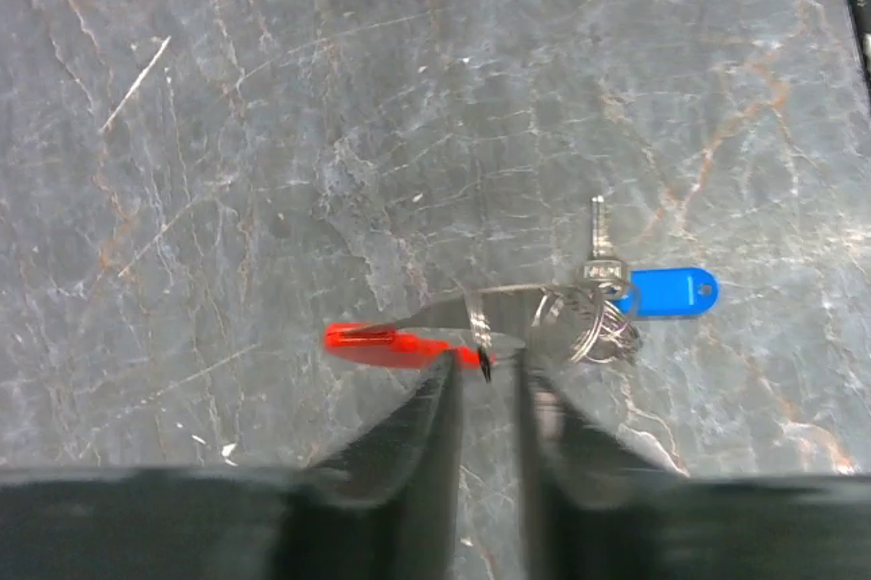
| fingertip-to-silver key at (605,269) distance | 13.7 cm |
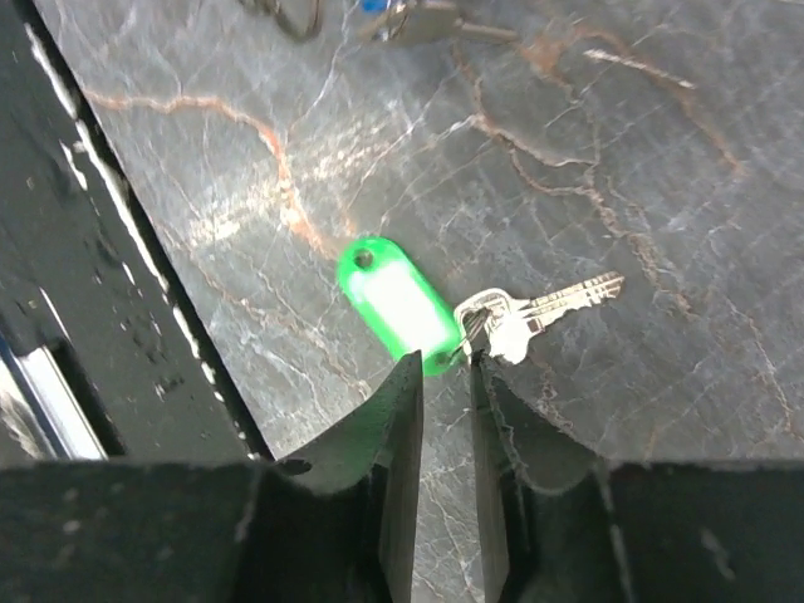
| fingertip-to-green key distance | 2.7 cm |
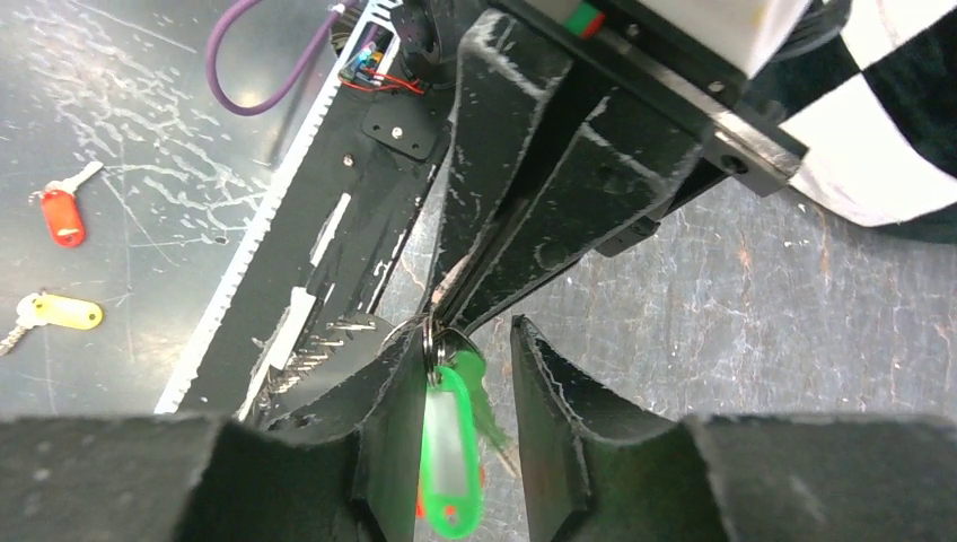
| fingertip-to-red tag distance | 43.2 cm |
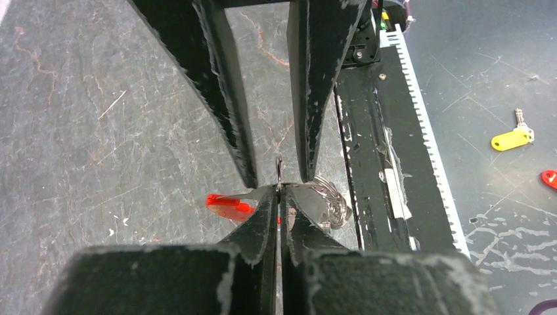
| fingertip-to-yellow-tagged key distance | 40.1 cm |
